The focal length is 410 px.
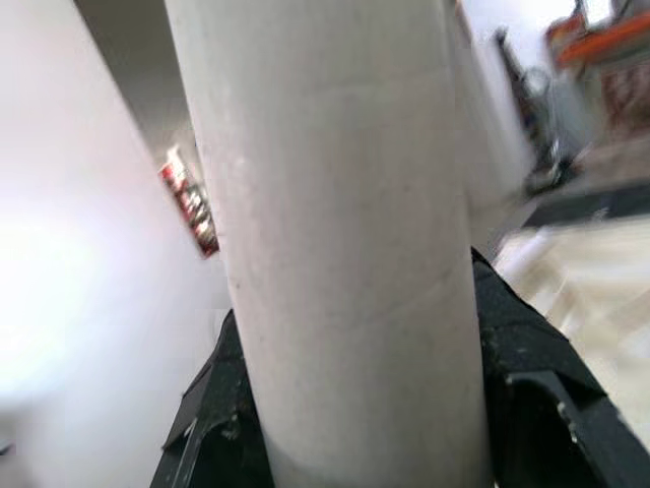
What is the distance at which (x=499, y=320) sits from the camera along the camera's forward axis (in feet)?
0.209

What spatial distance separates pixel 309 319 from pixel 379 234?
0.014m

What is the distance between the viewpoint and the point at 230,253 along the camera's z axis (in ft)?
0.190

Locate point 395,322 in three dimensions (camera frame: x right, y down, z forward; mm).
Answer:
(9, 11, 52)

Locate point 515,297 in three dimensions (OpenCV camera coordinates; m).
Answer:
(0.032, 0.010, 0.071)

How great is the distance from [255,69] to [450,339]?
0.044 metres

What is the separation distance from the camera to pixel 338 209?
0.171ft

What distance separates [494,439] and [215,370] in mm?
43

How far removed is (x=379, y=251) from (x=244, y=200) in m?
0.019

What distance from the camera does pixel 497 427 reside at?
5.8 cm

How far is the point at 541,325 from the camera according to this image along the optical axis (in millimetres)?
63

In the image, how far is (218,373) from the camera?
63mm

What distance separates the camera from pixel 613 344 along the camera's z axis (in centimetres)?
38.5

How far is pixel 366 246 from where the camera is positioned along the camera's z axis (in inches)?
2.05

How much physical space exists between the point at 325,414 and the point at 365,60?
4.7 cm

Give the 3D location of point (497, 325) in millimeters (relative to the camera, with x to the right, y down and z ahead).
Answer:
(26, 13, 62)

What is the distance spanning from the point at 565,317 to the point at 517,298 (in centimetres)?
44.7

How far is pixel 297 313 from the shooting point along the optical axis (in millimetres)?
52
